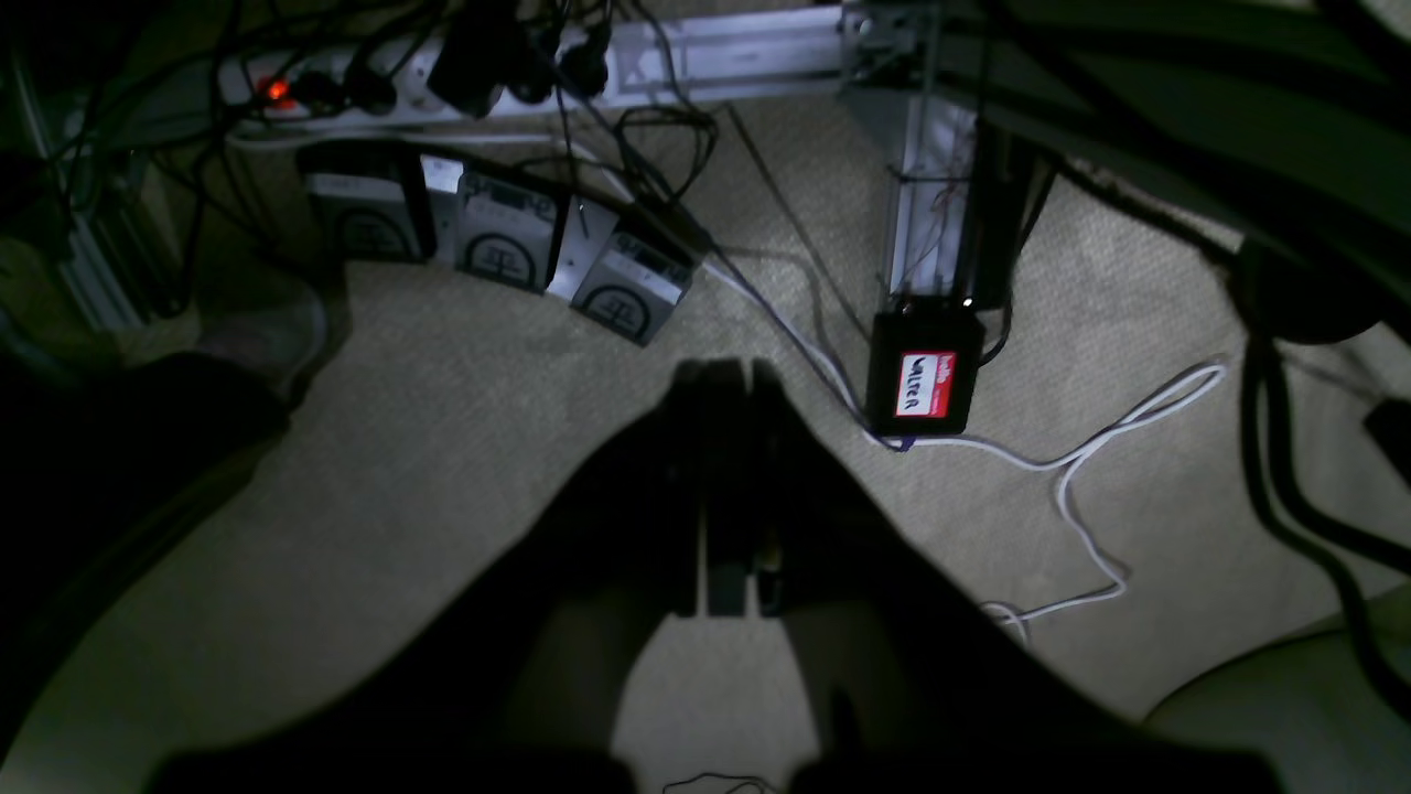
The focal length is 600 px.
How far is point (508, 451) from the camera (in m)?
0.814
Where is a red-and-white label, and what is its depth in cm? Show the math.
Pixel: (928, 367)
Edges: (921, 417), (930, 352)
Apparent size = √((930 − 921)² + (417 − 352)²) = 66 px
True size ≈ 6.9 cm
Depth = focal length × true size ÷ apparent size = 600 × 6.9 ÷ 66 = 62.7 cm
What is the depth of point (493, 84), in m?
0.432
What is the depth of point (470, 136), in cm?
55.5
